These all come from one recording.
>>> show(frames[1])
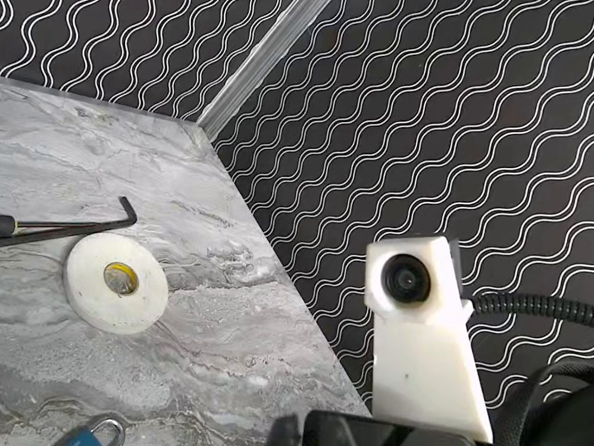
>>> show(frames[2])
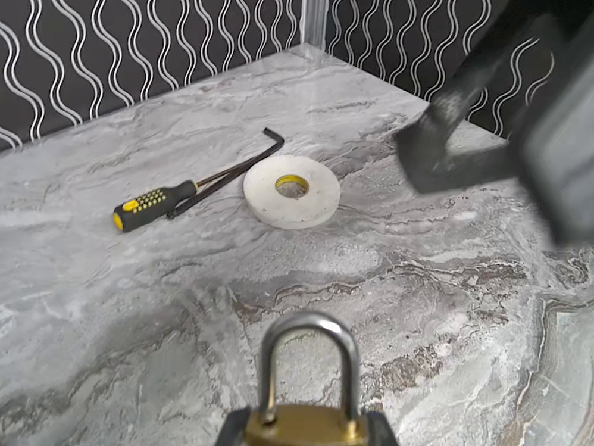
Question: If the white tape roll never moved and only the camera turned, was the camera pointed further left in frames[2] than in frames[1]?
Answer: Yes

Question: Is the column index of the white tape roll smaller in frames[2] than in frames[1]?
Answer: No

